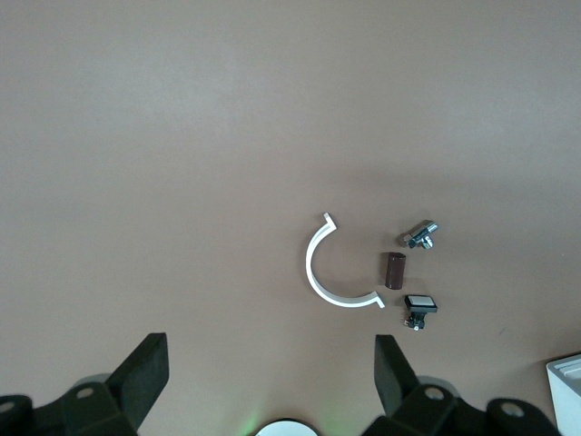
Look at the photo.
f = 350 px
What's the range from the camera to pixel x=260, y=146?
Close to 59 centimetres.

I'm checking: pixel x=504, y=181 further than 100 centimetres from the camera? (Y/N)
N

Depth-wise, pixel x=94, y=70 or pixel x=517, y=299: which comes first?
Pixel x=94, y=70, I think.

What's the range from the camera to pixel x=65, y=118?
Around 58 centimetres.

Tell me how far into the scene pixel x=450, y=144 sits, measured from the camera.
58 centimetres or so.

